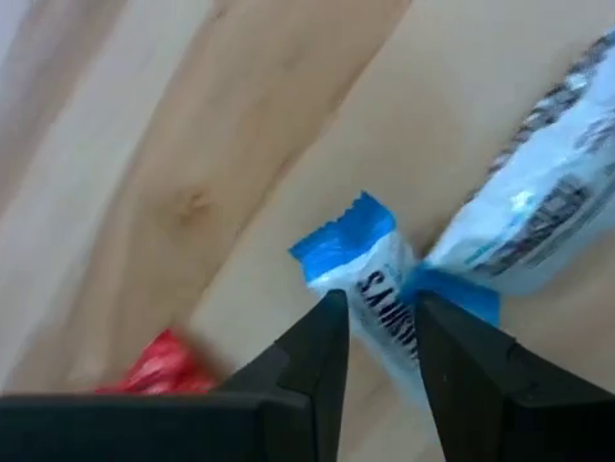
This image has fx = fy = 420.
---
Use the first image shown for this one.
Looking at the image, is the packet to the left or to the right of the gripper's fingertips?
right
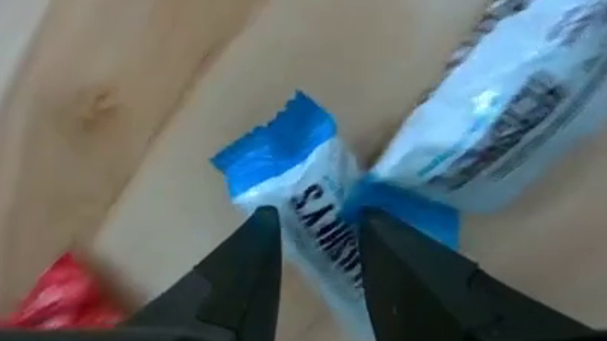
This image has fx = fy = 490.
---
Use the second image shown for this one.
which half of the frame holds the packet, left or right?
right
